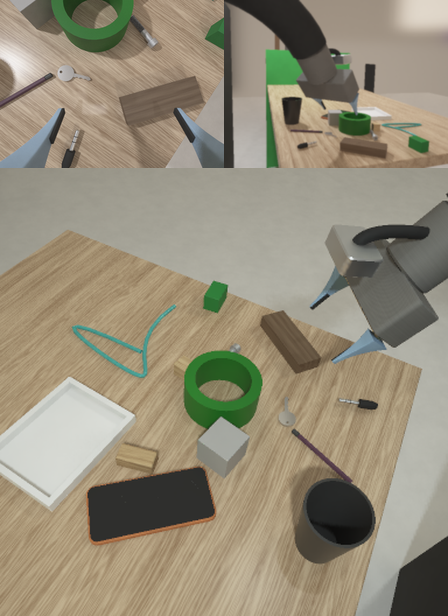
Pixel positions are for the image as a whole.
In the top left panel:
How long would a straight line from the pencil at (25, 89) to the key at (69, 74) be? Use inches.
Approx. 2.5 inches.
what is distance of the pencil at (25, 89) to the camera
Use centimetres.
Approx. 20.2 centimetres.
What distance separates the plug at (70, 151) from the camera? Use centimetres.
Approx. 19.3 centimetres.
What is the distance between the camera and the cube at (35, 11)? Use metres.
Approx. 0.190 metres.
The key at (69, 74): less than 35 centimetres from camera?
Yes.
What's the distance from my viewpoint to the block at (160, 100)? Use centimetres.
Approx. 19.8 centimetres.
